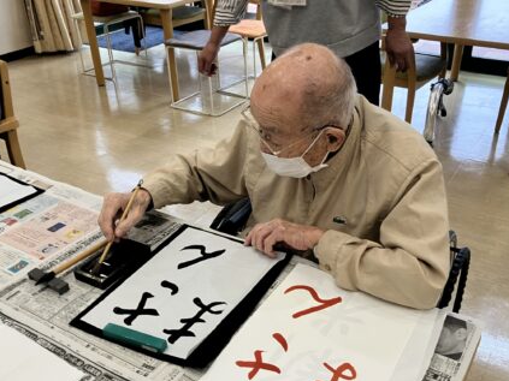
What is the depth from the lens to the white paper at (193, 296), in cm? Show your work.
Opposite edges: (72, 323), (288, 259)
True span across the view ≈ 43.2 cm
Apparent span = √((288 − 72)² + (323 − 259)²) = 225 px
Focal length ≈ 530 px
Depth = focal length × true span ÷ apparent span = 530 × 43.2 ÷ 225 = 101.8 cm
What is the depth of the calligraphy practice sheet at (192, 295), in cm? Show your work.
Opposite edges: (70, 324), (288, 257)
True span across the view ≈ 43.5 cm
Apparent span = √((288 − 70)² + (324 − 257)²) = 228 px
Depth = focal length × true span ÷ apparent span = 530 × 43.5 ÷ 228 = 101.1 cm
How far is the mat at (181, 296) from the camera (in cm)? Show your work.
Opposite edges: (71, 324), (290, 258)
True span across the view ≈ 43.8 cm
Apparent span = √((290 − 71)² + (324 − 258)²) = 229 px
Depth = focal length × true span ÷ apparent span = 530 × 43.8 ÷ 229 = 101.4 cm
